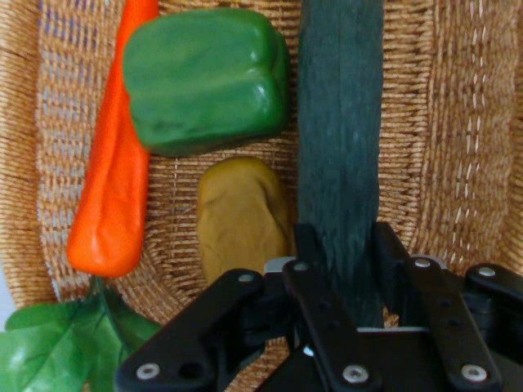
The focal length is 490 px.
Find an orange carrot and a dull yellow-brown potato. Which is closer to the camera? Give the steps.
Orange carrot: at (115, 171), depth: about 26.4 cm
Dull yellow-brown potato: at (241, 216), depth: about 23.5 cm
Compare the depths: 23.5 < 26.4
Answer: dull yellow-brown potato
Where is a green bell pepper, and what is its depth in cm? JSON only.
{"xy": [205, 77], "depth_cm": 23.5}
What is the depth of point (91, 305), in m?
0.272
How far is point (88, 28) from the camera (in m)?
0.292
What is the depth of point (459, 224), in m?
0.242
